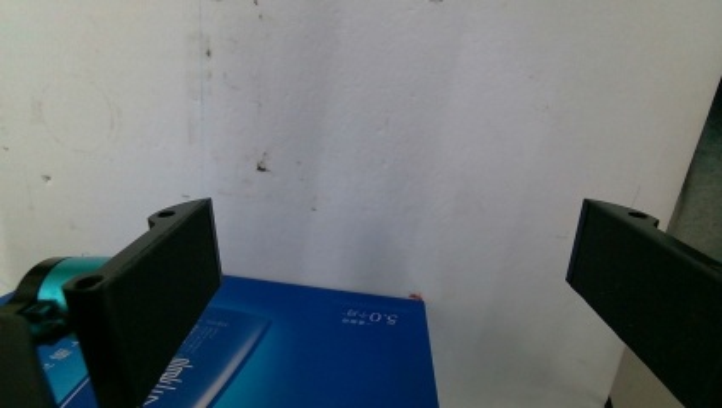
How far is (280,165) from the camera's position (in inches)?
9.40

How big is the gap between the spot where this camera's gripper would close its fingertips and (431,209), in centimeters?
12.9

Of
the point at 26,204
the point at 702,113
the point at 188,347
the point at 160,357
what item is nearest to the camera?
the point at 160,357

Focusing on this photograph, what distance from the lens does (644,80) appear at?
0.21 m

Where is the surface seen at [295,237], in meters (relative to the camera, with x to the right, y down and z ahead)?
(-0.045, 0.022, 0.251)

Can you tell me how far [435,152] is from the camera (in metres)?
0.23

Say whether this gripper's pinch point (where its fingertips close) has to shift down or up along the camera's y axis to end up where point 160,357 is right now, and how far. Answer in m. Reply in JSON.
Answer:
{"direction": "down", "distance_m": 0.023}

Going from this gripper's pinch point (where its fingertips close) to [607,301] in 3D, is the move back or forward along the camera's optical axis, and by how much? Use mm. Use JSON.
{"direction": "back", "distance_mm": 26}

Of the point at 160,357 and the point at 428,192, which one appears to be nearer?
the point at 160,357

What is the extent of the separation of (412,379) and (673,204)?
0.627 feet

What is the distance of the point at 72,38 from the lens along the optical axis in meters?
0.23

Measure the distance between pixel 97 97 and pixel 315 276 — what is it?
0.18 metres

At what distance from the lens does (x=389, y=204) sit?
0.784 ft

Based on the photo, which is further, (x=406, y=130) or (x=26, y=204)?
(x=26, y=204)

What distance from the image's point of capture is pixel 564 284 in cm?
24.3

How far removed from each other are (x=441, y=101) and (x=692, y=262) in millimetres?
170

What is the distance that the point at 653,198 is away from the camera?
0.22 m

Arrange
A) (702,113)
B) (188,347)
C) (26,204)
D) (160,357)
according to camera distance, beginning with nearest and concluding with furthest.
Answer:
(160,357), (188,347), (702,113), (26,204)

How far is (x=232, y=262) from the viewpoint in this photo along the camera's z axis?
260mm

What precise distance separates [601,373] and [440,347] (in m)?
0.11

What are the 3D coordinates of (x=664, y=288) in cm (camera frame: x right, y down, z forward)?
(5.9, 1.6, 7.1)

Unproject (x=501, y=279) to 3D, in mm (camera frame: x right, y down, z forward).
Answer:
(93, 50, 246)

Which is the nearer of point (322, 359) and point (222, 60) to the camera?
point (322, 359)

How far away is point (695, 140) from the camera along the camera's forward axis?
0.21m

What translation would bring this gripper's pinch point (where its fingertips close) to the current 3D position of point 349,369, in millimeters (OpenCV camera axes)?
(-15, 74, 68)
